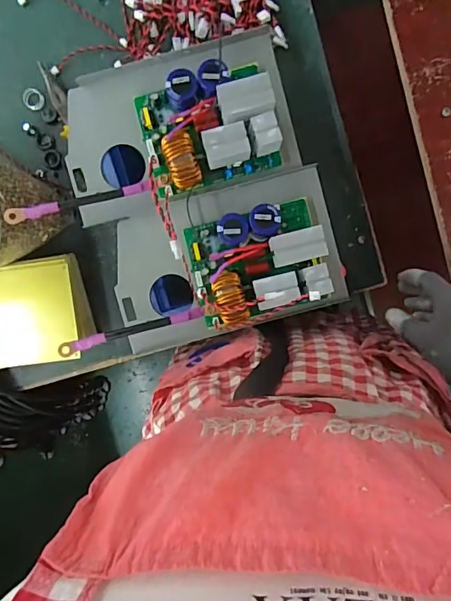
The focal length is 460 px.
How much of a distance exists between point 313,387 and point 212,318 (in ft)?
0.602

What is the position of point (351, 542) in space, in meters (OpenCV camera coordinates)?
(0.055, 0.107, 0.202)

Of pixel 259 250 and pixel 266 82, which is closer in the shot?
pixel 266 82

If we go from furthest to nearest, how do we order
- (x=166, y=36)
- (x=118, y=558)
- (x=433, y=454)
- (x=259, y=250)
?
(x=166, y=36) > (x=259, y=250) > (x=433, y=454) > (x=118, y=558)

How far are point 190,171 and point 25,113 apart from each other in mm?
291

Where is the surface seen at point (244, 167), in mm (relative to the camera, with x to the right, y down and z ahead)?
(22, -155, 534)

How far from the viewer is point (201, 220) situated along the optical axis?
0.559 meters

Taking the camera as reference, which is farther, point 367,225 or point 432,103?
point 367,225

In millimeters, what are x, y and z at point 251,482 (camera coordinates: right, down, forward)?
(13, 91, 229)

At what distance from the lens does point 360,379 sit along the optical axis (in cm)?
42.0

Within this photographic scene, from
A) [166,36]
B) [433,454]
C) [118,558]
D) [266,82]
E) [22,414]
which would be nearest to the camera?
[118,558]

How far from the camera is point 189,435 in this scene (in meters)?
0.267

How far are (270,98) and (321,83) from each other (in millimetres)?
195

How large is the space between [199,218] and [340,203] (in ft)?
0.688

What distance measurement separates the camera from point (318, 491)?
22.7 cm

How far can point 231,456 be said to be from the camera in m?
0.241

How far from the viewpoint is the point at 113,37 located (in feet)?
2.029

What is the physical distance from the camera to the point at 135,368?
36.30 inches

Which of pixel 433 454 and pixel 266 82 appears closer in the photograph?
pixel 433 454

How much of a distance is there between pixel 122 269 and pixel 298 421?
35.8 cm

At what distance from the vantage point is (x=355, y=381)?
1.372 feet

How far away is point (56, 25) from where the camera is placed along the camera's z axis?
0.618m

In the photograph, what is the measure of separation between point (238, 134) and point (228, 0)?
9.42 inches
